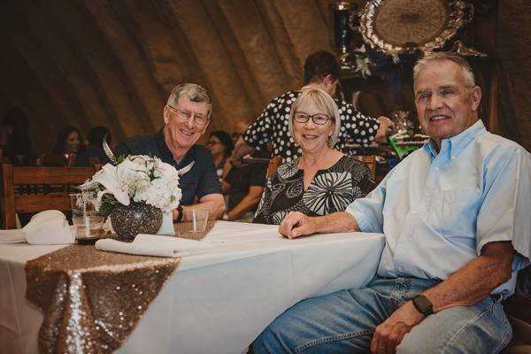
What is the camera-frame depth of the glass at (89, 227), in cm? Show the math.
Edge pixels: (73, 229), (105, 229)
Physical span across the line of sight ~ 8.7 cm
Span in the image = 105 - 73 = 32 px
Focal length ~ 710 px
Distance from the camera = focal length * physical span / span in the image = 710 * 8.7 / 32 = 193.0 cm
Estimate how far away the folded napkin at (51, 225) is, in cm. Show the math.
Edge pixels: (22, 229), (72, 229)
Physical span across the line of sight ~ 13.7 cm
Span in the image = 72 - 22 = 50 px
Distance from the camera = focal length * physical span / span in the image = 710 * 13.7 / 50 = 194.5 cm
